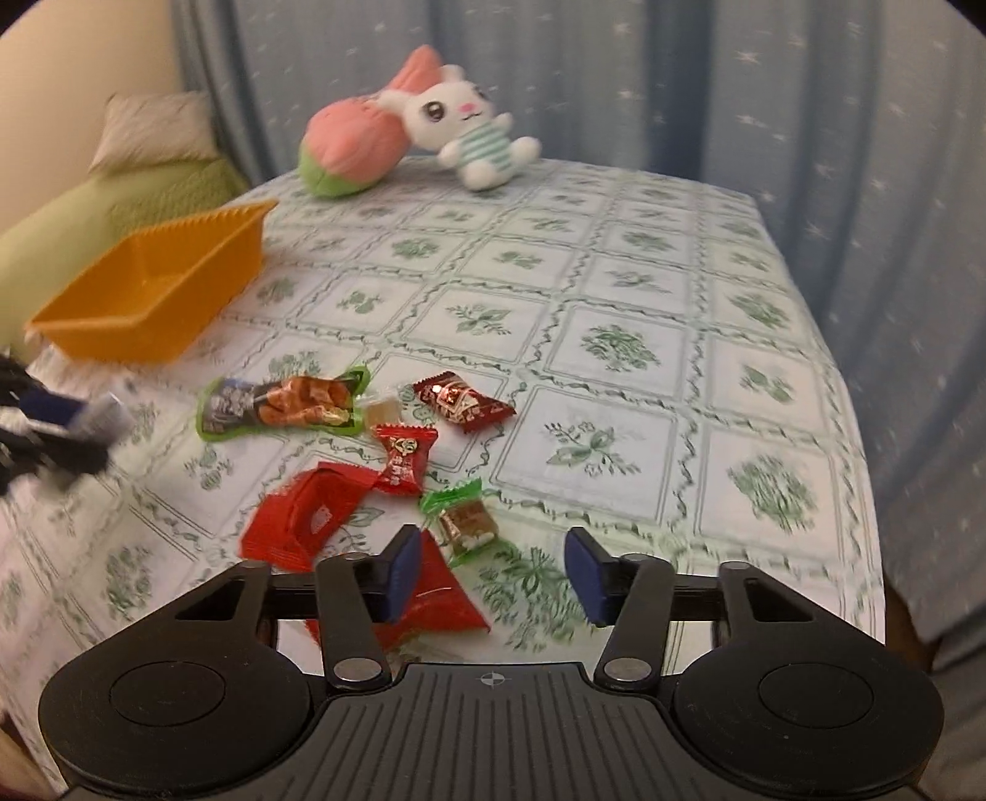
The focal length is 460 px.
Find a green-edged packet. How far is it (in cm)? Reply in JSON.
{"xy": [284, 404], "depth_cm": 24.1}
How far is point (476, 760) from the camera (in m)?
0.04
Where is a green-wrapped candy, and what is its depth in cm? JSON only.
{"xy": [466, 521], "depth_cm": 19.2}
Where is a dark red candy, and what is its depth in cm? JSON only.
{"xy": [463, 401], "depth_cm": 24.2}
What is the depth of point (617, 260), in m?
0.37
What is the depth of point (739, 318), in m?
0.30
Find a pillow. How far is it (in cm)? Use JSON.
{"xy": [154, 129], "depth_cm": 91.0}
